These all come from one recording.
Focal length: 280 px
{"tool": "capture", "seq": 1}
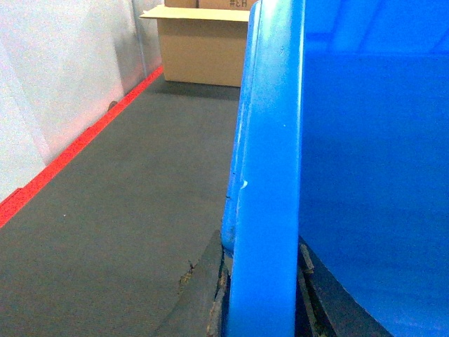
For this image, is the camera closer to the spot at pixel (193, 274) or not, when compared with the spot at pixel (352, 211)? yes
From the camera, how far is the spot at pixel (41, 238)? about 48.7cm
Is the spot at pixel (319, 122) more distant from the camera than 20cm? yes
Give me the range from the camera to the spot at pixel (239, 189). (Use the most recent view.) about 7.3cm
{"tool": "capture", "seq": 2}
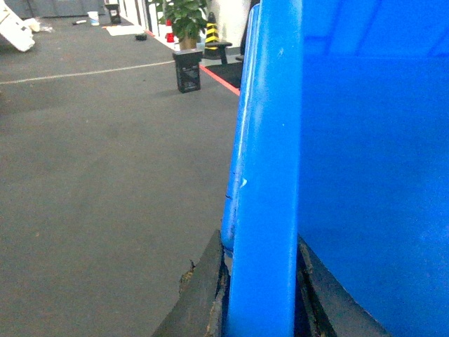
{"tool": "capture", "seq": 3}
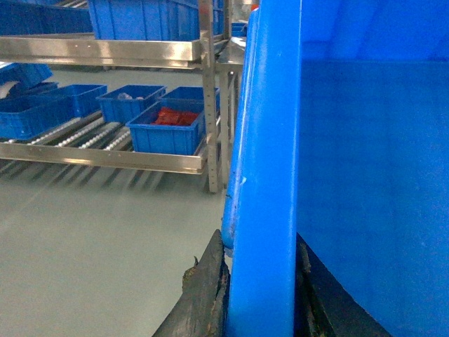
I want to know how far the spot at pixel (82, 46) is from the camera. about 117.8cm
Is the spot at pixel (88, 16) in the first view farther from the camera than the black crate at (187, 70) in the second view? no
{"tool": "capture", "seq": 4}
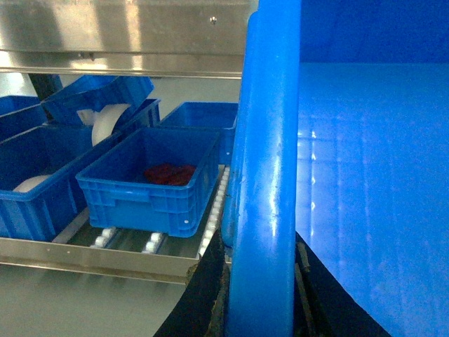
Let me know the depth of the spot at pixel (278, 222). about 7.3cm
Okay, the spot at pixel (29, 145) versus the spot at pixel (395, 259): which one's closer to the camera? the spot at pixel (395, 259)
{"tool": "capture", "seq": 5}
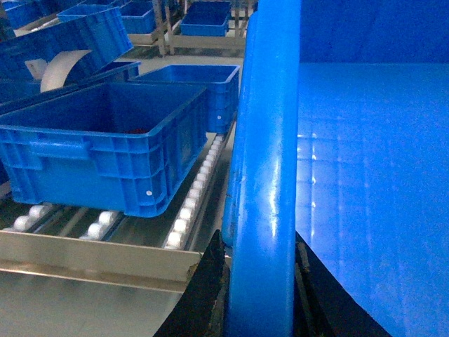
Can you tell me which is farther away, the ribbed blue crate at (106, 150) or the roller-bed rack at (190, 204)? the roller-bed rack
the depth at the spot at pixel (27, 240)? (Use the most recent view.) about 47.3cm
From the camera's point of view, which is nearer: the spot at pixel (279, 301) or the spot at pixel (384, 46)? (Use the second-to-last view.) the spot at pixel (279, 301)
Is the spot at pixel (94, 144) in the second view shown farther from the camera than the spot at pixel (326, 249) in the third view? yes
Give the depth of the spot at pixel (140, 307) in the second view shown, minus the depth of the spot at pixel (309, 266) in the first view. 30.3cm
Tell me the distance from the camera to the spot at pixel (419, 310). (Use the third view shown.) about 19.8cm
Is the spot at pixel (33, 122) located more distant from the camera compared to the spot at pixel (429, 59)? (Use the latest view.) yes
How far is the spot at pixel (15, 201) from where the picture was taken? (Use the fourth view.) about 71.8cm
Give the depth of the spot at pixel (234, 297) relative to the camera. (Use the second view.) about 7.0cm
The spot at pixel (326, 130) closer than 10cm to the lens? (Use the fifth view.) no
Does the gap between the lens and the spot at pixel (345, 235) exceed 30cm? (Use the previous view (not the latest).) no
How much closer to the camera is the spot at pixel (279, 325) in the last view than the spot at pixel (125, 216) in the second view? 46.3cm
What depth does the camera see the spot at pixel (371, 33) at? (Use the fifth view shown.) about 25.2cm
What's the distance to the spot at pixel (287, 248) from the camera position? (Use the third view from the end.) about 7.1cm
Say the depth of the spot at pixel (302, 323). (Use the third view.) about 7.4cm
